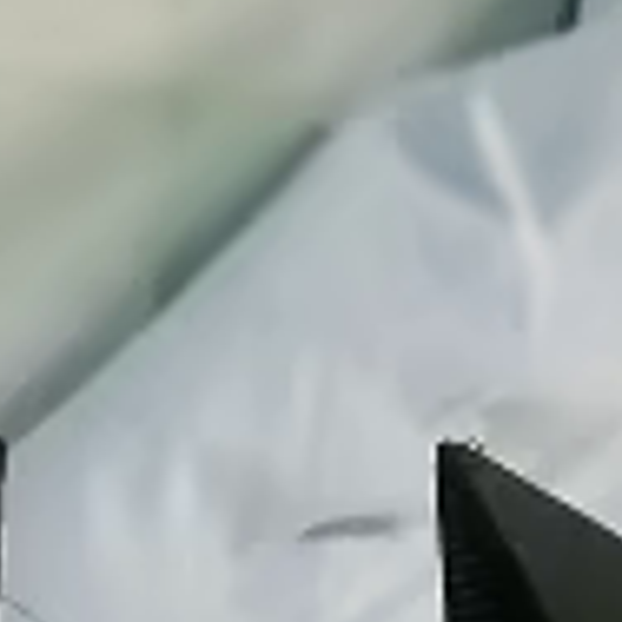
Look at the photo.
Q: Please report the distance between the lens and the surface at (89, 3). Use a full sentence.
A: Measured from the camera, the surface at (89, 3) is 26.5 cm away.
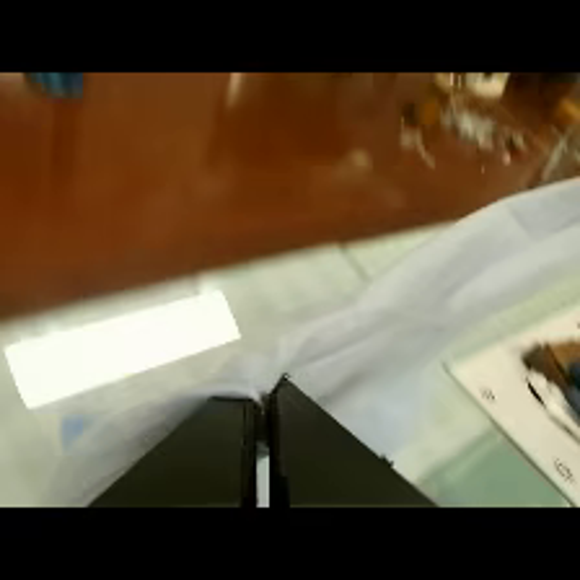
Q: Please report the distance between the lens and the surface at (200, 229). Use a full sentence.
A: Measured from the camera, the surface at (200, 229) is 99.4 cm away.
